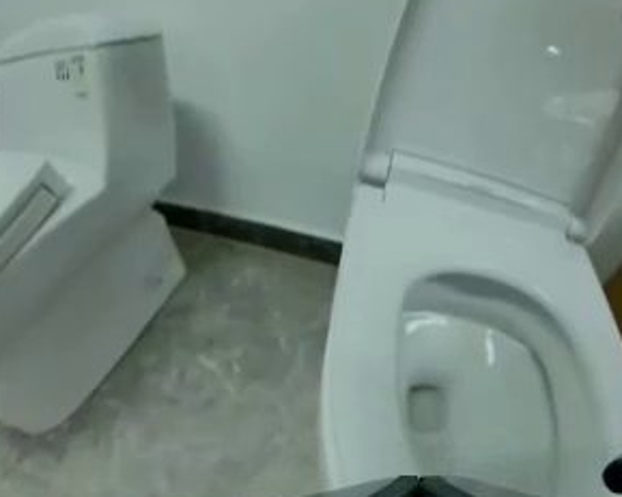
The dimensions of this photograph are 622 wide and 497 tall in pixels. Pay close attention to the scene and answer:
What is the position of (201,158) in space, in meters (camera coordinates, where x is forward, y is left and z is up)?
(0.930, 0.304, 0.250)

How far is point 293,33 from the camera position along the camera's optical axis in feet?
2.170

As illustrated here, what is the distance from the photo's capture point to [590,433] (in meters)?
0.221

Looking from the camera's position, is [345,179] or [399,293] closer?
[399,293]

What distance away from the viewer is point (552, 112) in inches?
14.98

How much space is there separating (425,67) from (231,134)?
56.3cm

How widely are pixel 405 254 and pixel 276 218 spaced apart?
2.131 ft

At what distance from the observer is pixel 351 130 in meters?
0.743

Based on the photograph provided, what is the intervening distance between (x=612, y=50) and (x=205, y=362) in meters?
0.967

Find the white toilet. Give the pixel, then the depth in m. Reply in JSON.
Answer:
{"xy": [468, 341], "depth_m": 0.467}

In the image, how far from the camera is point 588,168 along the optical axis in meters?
0.387

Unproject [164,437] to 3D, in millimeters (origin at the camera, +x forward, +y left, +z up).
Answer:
(607, 324, -369)

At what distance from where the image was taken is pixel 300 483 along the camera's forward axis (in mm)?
540

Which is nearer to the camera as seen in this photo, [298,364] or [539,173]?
[539,173]

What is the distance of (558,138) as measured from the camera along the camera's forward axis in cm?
39.0

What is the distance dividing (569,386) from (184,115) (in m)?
1.002

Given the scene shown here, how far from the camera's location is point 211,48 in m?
0.734

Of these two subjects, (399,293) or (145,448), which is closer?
(399,293)
